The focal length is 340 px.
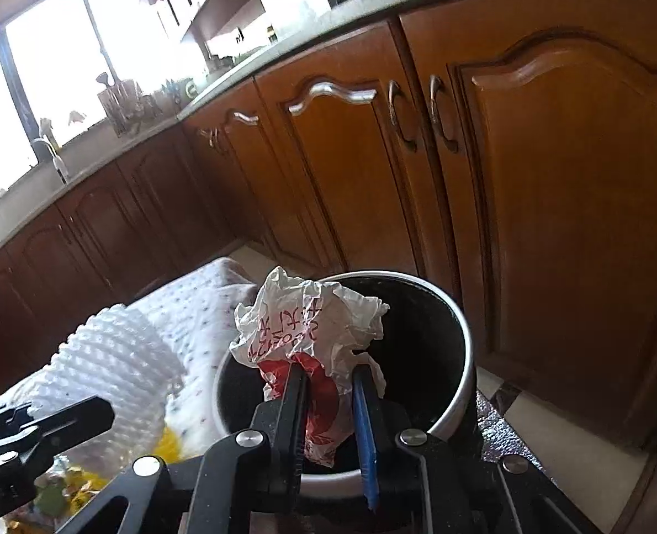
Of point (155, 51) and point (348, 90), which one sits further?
point (155, 51)

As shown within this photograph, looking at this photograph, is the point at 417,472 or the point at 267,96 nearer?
the point at 417,472

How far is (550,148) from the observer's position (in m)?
0.32

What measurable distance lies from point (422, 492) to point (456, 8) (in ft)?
1.44

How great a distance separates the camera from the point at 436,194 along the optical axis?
51.0 cm

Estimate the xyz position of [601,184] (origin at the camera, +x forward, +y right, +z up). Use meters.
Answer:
(0.283, 0.306, 0.098)

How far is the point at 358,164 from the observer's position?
626 millimetres

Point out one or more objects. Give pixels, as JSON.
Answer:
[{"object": "foam net", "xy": [108, 364]}, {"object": "bin", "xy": [451, 403]}]

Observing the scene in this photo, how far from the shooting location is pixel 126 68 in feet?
5.42

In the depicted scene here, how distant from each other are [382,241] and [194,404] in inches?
21.16

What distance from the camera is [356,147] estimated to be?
0.60 meters

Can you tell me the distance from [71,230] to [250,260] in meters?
0.91

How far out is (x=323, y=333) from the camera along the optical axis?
123 mm

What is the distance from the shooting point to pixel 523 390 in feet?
2.08

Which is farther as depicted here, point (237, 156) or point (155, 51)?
point (155, 51)

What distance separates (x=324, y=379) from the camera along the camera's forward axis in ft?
0.38

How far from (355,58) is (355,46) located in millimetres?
20

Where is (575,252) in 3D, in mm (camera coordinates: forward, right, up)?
(361, 324, 23)
